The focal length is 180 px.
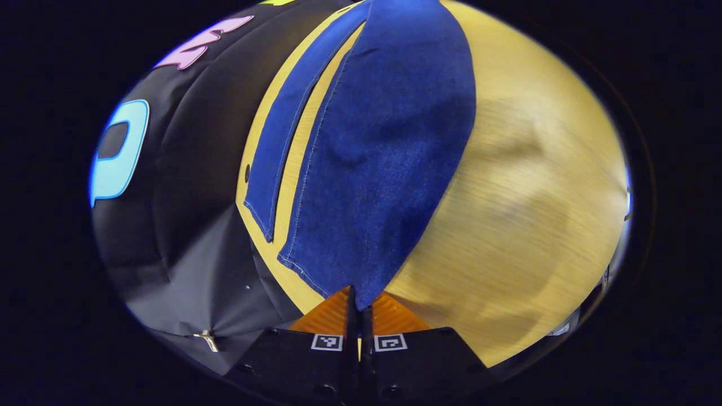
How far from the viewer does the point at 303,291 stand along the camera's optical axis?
201 millimetres

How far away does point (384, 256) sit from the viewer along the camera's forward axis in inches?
4.78

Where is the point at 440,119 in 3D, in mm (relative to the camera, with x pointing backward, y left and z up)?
(-92, -50, 61)

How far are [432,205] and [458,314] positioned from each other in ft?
0.28

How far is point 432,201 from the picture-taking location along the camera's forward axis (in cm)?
10.0

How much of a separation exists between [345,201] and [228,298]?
2.149 feet

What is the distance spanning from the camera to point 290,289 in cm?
22.7

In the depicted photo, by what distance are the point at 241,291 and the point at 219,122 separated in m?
0.64

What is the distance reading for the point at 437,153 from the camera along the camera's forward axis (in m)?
0.10

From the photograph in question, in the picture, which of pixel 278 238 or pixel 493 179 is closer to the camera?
pixel 493 179

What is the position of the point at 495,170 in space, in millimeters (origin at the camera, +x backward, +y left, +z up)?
(-75, -73, 22)

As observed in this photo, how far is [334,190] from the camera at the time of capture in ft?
0.53

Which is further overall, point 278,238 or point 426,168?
point 278,238

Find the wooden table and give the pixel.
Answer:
[536, 186]

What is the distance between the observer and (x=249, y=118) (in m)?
0.45

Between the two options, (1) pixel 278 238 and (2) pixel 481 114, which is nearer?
(2) pixel 481 114

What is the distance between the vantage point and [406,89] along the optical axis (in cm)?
10.7
